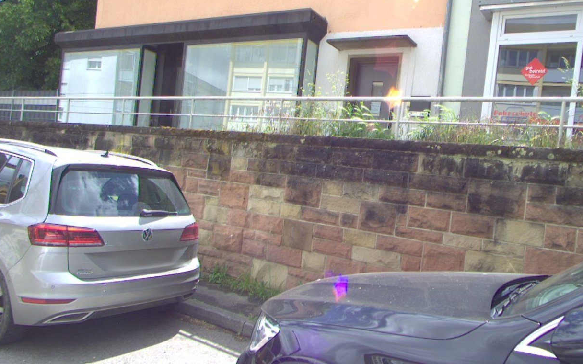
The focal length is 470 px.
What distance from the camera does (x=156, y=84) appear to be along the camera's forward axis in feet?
42.3

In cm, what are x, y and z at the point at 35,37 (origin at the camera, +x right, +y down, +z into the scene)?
(-749, -409, 1526)

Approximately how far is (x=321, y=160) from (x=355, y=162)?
1.39 ft

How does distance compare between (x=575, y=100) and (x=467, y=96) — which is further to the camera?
(x=467, y=96)

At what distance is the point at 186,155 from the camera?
6478 mm

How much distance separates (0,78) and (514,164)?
54.0 feet

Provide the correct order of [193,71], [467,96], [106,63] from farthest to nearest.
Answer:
[106,63], [193,71], [467,96]

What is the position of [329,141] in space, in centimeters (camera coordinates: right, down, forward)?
(42, -42, 512)

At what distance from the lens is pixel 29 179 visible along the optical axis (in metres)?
3.94

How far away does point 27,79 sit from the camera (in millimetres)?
16657

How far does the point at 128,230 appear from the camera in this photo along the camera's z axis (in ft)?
13.3

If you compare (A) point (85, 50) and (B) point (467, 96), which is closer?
(B) point (467, 96)

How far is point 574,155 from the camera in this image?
3.63m

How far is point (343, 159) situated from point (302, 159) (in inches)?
21.8

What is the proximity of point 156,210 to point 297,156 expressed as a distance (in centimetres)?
172

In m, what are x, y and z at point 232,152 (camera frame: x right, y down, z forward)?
(-0.71, -0.34, 6.00)

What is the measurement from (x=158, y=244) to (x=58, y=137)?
202 inches

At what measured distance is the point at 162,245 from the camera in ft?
14.1

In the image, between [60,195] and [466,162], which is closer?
[60,195]

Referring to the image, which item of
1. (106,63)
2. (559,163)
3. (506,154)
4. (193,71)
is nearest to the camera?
(559,163)

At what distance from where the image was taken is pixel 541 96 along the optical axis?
3957 millimetres

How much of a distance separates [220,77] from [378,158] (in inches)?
286

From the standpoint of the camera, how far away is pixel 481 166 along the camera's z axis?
13.4ft
